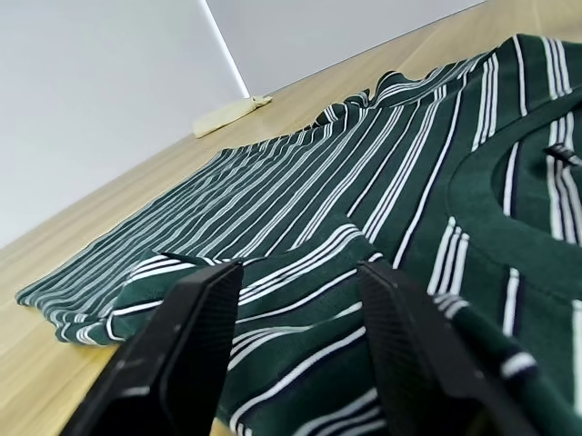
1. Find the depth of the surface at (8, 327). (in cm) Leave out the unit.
26.7
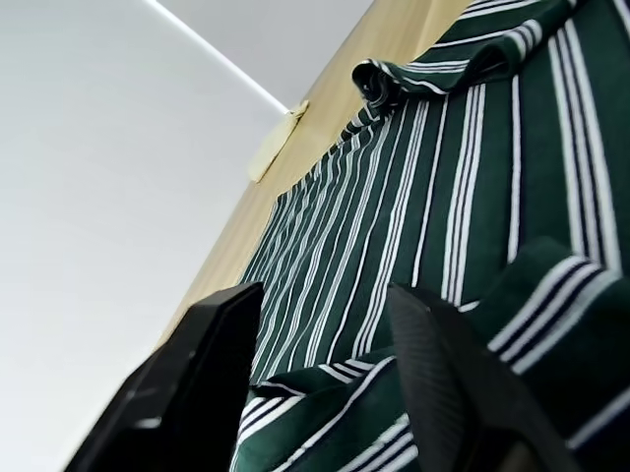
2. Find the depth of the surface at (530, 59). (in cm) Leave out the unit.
15.7
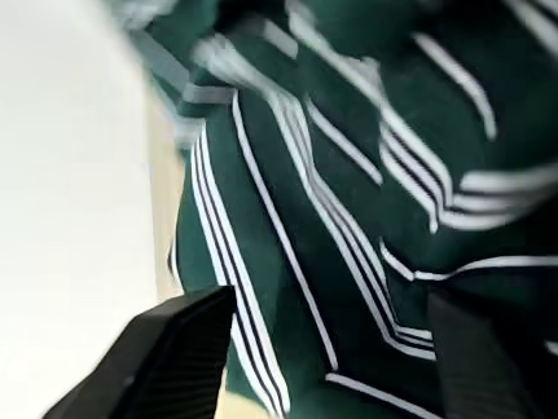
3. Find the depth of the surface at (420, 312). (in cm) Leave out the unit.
9.6
